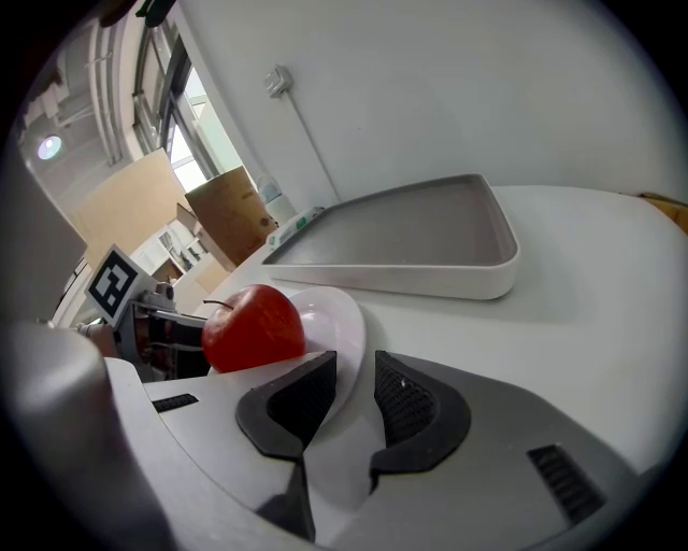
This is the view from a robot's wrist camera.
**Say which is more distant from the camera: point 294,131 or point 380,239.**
Point 294,131.

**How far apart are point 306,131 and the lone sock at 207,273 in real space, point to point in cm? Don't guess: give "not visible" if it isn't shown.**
not visible

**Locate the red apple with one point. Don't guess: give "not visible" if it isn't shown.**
254,325

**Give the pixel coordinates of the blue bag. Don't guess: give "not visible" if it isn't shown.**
not visible

